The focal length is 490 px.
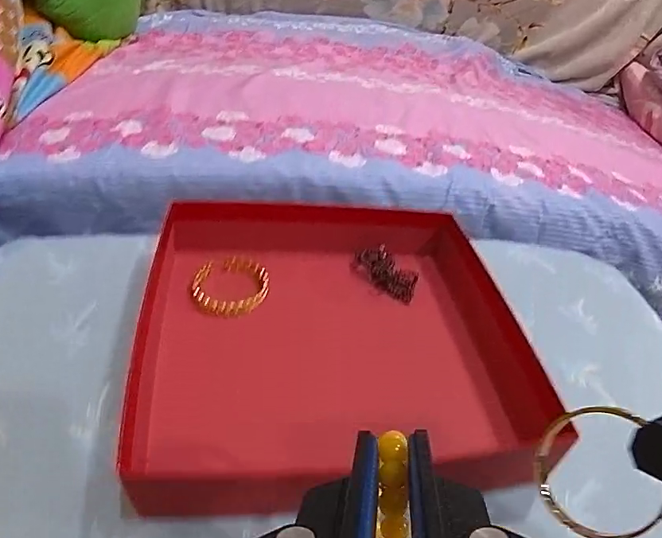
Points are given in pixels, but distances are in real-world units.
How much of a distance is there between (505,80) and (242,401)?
1.002m

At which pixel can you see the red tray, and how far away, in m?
(292, 404), 0.294 m

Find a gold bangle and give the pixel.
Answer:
(602,473)

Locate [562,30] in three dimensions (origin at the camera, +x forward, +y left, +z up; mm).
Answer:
(1079, -581, 648)

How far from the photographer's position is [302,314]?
362 mm

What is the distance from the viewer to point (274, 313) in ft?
1.175

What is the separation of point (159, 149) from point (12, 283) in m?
0.201

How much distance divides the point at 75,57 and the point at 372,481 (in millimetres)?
798

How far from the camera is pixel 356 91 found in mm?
721

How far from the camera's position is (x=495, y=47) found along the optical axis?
1166 millimetres

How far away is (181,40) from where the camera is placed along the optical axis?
2.810ft

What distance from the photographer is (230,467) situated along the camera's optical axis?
0.253 meters

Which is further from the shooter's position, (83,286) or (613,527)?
(83,286)

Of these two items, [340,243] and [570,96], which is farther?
[570,96]

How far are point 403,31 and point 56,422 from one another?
1.120 m

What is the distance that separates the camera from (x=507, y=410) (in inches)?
11.94

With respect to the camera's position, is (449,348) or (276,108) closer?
(449,348)

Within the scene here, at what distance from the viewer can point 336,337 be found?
0.348 m

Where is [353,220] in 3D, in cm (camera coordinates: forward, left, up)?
(40.9, -1.9, 4.1)
